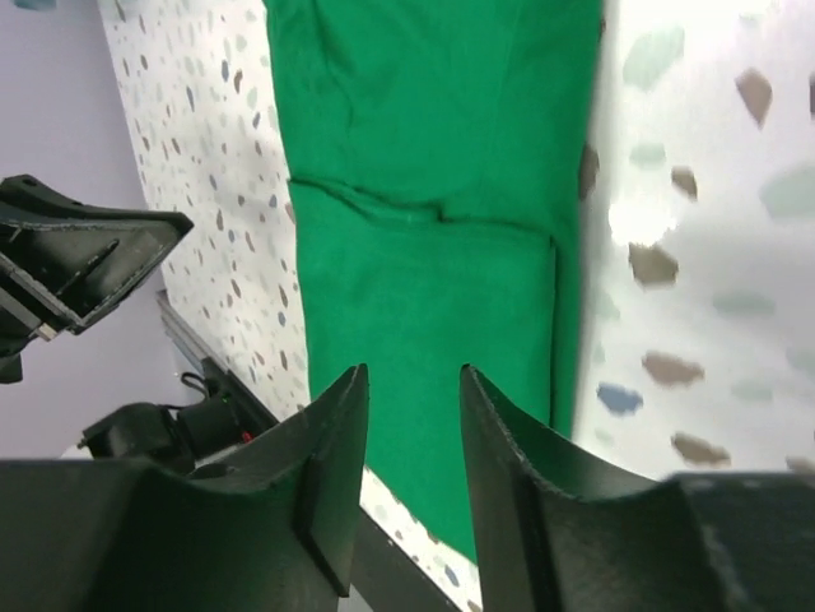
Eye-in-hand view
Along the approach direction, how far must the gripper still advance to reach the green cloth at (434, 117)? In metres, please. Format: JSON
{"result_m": 0.115}
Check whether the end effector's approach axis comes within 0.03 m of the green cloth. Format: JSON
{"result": true}
